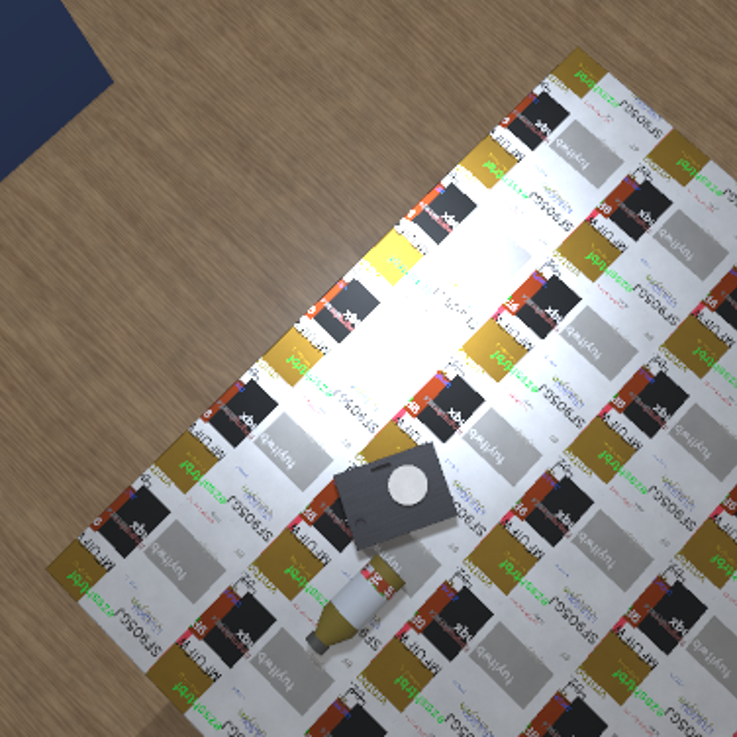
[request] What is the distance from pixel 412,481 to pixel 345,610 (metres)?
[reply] 0.179 m
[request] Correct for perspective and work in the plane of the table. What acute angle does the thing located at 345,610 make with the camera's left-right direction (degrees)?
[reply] 44 deg
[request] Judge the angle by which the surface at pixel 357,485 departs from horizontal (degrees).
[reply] 0 deg
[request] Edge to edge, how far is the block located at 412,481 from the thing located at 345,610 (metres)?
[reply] 0.011 m
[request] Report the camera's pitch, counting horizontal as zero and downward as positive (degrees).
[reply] 79 deg
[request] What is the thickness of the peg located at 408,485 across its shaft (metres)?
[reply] 0.051 m
